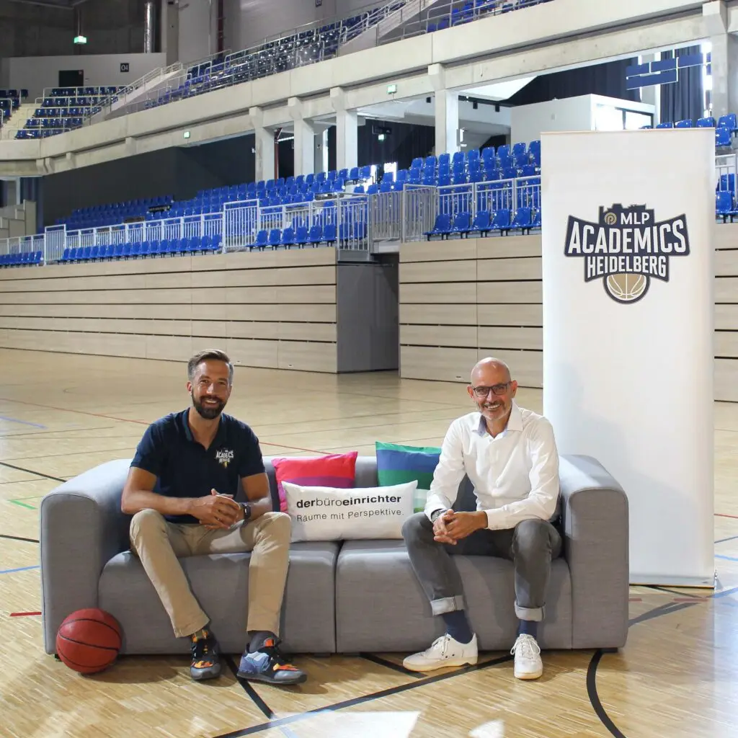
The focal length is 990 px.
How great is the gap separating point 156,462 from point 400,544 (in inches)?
40.6

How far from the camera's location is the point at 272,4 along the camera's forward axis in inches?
1108

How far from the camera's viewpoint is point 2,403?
12453 millimetres

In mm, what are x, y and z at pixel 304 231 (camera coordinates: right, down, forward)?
(-1149, -2446, 17609)

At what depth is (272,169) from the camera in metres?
24.0

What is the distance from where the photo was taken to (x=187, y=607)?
3527mm

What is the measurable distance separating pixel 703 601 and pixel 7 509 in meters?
4.17

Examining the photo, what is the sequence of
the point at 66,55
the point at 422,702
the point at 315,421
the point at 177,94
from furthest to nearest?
the point at 66,55 > the point at 177,94 > the point at 315,421 > the point at 422,702

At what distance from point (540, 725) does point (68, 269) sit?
22.8 metres

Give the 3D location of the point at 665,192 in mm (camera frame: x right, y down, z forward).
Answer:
(1327, -792, 4422)

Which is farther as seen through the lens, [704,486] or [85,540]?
[704,486]

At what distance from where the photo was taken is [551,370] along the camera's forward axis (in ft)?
15.3

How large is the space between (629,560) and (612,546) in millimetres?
714

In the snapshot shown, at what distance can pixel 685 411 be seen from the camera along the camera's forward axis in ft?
14.6

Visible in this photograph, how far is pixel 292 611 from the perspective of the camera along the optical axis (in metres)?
3.66

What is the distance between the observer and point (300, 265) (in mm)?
17141

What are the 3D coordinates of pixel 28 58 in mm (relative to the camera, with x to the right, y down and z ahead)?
(-12284, -11218, 35656)

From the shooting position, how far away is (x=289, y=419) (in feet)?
34.2

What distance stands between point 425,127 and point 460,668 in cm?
2480

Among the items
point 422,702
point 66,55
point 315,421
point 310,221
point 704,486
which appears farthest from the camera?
point 66,55

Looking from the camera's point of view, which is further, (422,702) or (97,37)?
(97,37)

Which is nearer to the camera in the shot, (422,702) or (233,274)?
(422,702)

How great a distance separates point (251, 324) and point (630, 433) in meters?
14.4
